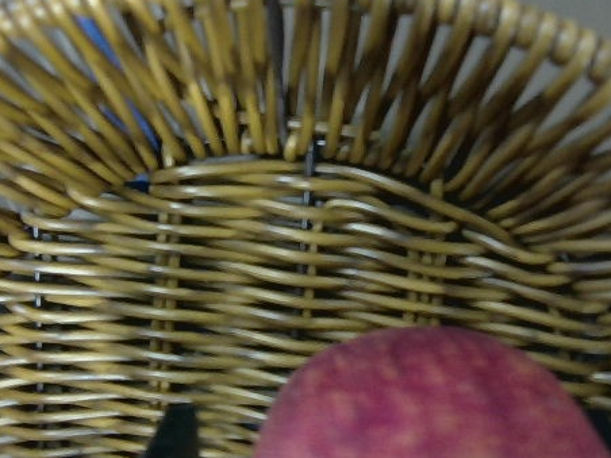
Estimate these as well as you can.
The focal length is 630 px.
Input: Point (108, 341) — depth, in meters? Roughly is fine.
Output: 0.17
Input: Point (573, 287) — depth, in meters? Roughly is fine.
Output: 0.15
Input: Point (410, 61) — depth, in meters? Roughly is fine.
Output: 0.12
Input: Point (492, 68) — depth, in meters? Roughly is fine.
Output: 0.12
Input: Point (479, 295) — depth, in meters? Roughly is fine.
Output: 0.15
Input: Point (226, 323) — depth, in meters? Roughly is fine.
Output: 0.16
